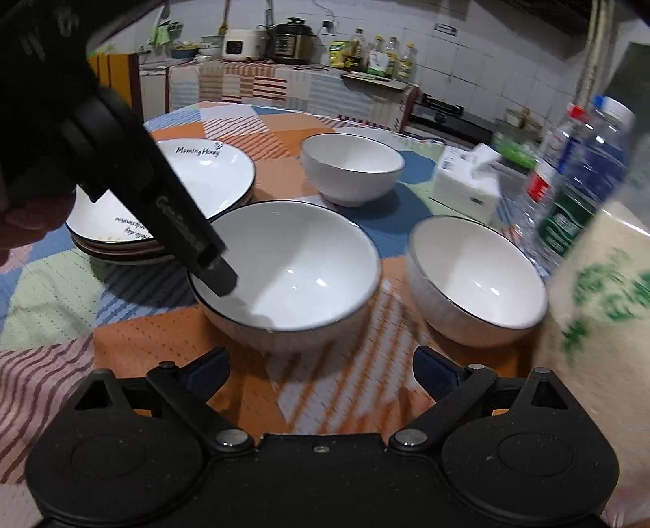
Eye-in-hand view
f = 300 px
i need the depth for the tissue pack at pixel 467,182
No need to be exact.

About 361 millimeters

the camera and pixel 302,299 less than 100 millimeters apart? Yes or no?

No

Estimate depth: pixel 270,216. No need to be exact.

About 227 millimeters

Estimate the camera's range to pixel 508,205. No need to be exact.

About 425 millimeters

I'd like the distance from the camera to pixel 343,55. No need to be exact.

About 1314 millimeters

